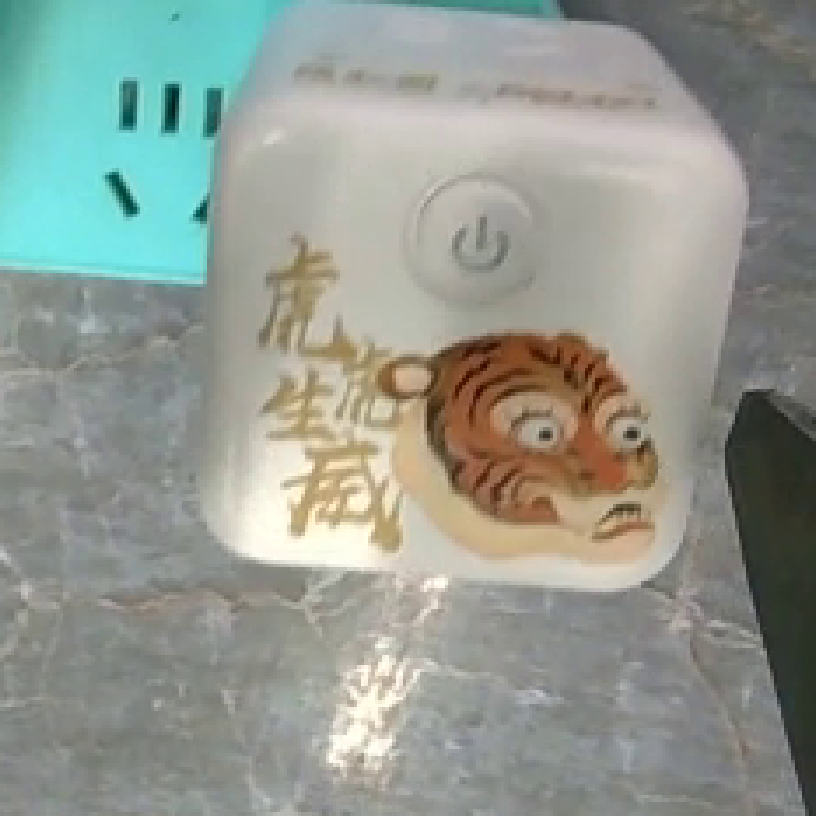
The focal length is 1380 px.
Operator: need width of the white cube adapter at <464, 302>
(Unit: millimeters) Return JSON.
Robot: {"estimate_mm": 57}
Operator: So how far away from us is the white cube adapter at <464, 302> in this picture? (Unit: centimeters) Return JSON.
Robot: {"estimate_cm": 15.0}
